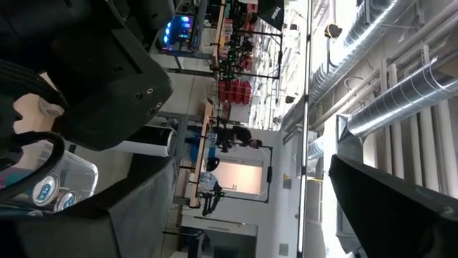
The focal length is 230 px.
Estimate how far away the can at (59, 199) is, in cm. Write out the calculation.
Physical size ≈ 6.1 cm
Opposite edges: (44, 208), (75, 192)
Size in pixels = sqrt((75 - 44)^2 + (208 - 192)^2) = 35 px
Depth = focal length * physical size / size in pixels = 230 * 6.1 / 35 = 40.1 cm
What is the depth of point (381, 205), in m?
0.075
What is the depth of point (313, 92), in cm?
455.8
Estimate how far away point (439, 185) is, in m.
1.998
